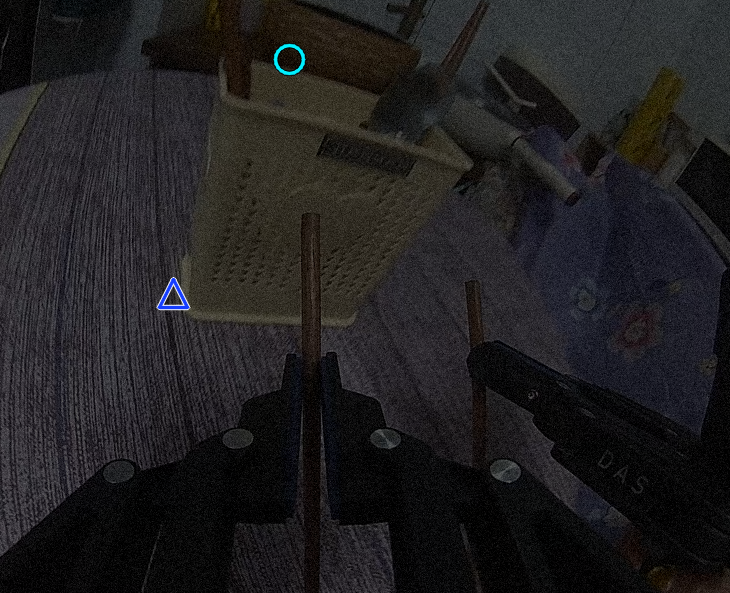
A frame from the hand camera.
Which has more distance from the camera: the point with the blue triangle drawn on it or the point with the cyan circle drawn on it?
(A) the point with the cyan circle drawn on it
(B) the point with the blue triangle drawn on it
A
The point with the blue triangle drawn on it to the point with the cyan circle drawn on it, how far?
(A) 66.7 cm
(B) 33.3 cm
A
